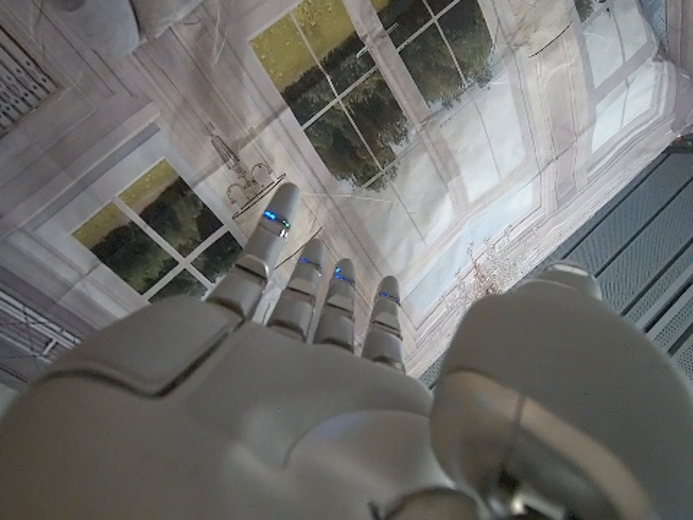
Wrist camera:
Prompt: The point at (296, 100) — depth? (in cm) Number only.
Response: 51.1

Prompt: Which is at a greater distance from the camera, the point at (571, 198) or the point at (78, 283)?
Response: point at (571, 198)

Prompt: How far is the point at (97, 211) from where the picture was taken? (in cm) Number only.
Response: 47.2

Prompt: Tell me the distance from the viewpoint to the point at (106, 85). (in cm) Number only.
Response: 43.8

Prompt: which one is more distant the point at (150, 246) or the point at (430, 311)
Response: point at (430, 311)

Prompt: how far apart the point at (106, 85) and the point at (97, 211)
(in cm) Number only.
Response: 15.6

